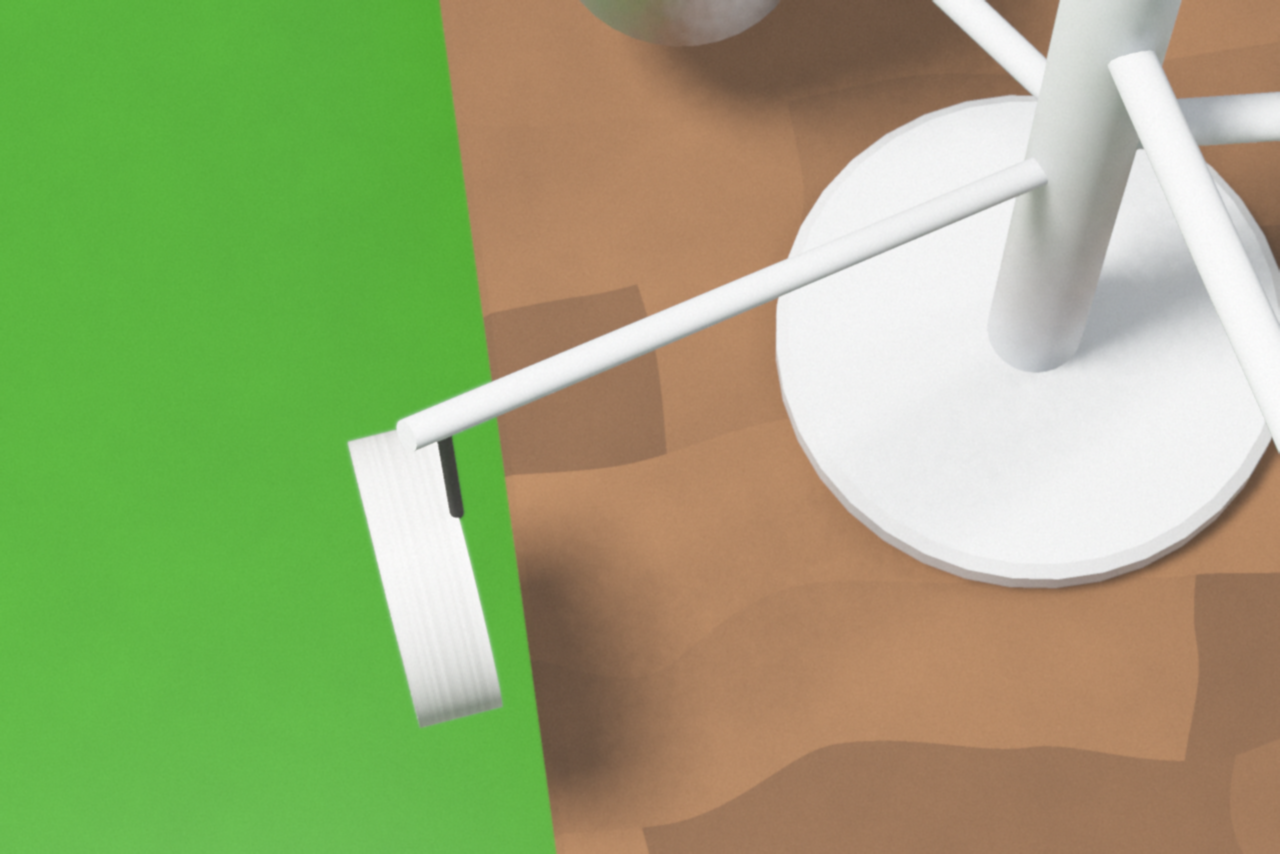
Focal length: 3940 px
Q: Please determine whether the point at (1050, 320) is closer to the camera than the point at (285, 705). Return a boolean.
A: True
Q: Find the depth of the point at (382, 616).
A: About 1756 millimetres from the camera.
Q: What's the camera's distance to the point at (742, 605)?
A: I'd say 983 millimetres.
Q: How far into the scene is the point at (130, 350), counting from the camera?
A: Approximately 1797 millimetres.
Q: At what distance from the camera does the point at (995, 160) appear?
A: Roughly 1006 millimetres from the viewpoint.
